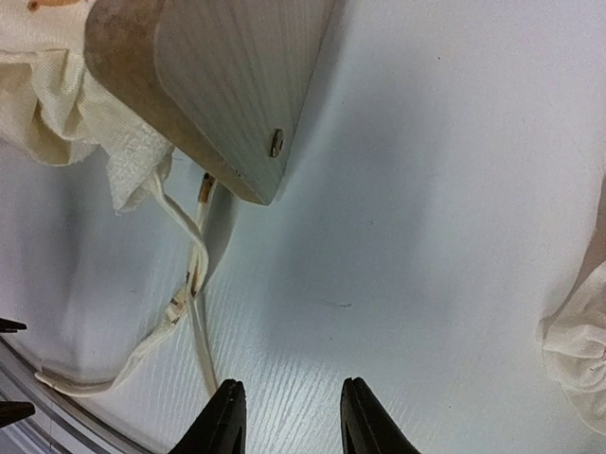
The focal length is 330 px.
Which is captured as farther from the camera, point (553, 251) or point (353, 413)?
point (553, 251)

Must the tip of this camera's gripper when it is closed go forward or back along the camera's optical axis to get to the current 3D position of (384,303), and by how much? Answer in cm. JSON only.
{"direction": "forward", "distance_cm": 7.3}

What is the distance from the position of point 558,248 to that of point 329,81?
0.174 m

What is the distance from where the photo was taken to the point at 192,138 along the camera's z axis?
6.9 cm

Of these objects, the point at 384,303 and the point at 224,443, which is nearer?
the point at 224,443

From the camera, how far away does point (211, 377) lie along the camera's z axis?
0.173 metres

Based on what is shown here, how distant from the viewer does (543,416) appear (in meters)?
0.144

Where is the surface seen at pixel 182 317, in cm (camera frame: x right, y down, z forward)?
(-6.7, 5.3, 17.9)

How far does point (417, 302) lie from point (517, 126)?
0.127 m

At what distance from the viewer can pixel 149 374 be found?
178 mm

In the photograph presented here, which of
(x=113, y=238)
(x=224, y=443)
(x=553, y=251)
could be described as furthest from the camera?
(x=113, y=238)

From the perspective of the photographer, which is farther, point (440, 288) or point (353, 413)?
point (440, 288)

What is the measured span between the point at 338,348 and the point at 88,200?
19.0 centimetres

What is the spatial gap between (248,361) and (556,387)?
0.198 m

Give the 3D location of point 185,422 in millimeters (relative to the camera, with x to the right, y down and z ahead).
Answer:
(-70, 123, 172)

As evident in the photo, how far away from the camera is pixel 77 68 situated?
0.078 m

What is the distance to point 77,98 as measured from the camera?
0.083 m

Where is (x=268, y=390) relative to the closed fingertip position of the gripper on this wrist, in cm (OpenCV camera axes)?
(-1.5, 4.0, 7.5)

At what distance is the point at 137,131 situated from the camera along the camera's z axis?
8.8 cm

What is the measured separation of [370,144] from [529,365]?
166 mm

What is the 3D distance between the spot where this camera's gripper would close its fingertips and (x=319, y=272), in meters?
0.084

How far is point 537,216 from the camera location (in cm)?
15.9

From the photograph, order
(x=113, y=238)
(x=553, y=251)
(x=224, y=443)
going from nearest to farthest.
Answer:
(x=224, y=443)
(x=553, y=251)
(x=113, y=238)

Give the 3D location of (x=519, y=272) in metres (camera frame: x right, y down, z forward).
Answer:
(0.129, 0.026, 0.157)

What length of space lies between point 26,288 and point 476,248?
1.056ft

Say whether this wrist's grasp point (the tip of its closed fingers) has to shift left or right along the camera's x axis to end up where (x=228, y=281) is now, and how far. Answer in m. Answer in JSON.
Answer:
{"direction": "left", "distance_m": 0.037}

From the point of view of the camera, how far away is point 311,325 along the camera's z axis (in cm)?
17.0
